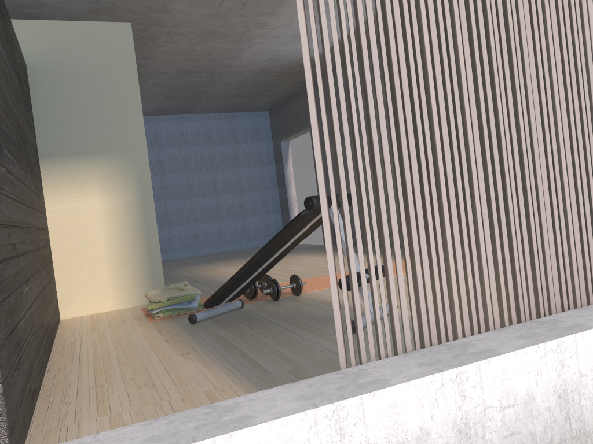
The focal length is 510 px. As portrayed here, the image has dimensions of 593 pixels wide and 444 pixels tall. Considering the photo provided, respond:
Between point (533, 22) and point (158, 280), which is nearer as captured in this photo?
point (533, 22)

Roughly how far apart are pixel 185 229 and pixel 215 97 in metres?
2.64

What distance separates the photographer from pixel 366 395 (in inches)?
45.0

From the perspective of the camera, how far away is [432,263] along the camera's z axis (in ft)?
4.84

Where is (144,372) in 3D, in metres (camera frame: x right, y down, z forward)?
(-0.73, 0.72, 2.46)

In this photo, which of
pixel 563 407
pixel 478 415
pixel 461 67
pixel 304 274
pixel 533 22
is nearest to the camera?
pixel 478 415

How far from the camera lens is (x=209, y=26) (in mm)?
5566

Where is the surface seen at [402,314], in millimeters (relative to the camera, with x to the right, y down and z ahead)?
(295, 258, 1433)

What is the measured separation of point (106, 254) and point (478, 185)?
365cm

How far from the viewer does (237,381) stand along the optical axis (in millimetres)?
2145

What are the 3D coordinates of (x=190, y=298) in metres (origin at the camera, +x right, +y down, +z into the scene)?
(-0.79, 0.57, 3.84)

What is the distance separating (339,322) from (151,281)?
354 centimetres

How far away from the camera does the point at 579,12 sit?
1748 millimetres

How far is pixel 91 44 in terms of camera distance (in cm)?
444

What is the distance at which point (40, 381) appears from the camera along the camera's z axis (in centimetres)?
242

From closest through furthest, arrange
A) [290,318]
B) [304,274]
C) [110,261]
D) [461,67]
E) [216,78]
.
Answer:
[461,67] → [290,318] → [110,261] → [304,274] → [216,78]

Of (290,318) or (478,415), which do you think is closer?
(478,415)

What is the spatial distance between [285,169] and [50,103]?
6240 millimetres

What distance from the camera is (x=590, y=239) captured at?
67.6 inches

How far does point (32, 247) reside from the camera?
283 centimetres

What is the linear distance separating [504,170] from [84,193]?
147 inches

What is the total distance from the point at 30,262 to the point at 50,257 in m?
1.50

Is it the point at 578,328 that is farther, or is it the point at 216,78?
the point at 216,78
